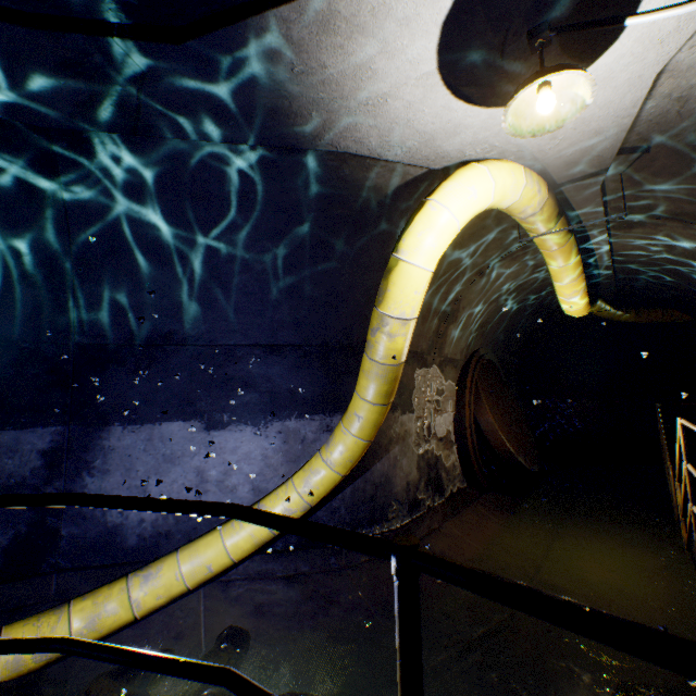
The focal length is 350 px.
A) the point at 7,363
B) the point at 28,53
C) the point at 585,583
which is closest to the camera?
the point at 28,53

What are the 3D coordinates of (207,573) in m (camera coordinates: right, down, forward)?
(-1.46, 2.34, 3.61)

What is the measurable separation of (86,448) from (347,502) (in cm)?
319

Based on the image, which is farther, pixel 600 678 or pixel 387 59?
pixel 600 678

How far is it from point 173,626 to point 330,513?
193 cm

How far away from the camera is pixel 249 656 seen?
3.26 meters

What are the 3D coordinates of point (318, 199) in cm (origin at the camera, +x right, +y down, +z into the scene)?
(-32, -157, 368)

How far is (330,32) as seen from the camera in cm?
209

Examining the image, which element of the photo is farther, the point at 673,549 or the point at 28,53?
the point at 673,549

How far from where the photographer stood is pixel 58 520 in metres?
3.91

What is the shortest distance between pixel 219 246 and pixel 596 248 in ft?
18.0

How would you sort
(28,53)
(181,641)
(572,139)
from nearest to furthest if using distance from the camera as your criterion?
(28,53) < (572,139) < (181,641)

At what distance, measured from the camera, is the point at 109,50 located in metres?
2.17

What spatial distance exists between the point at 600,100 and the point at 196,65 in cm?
291

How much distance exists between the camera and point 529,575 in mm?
4676

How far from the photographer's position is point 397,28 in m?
2.07

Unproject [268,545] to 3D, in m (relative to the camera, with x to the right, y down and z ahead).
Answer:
(-0.97, 2.41, 4.24)

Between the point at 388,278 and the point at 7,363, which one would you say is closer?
the point at 388,278

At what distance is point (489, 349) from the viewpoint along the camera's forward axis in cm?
824

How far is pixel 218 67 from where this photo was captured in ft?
7.55

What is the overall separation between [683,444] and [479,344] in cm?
391

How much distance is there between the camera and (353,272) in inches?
172

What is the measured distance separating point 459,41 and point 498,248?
3471mm
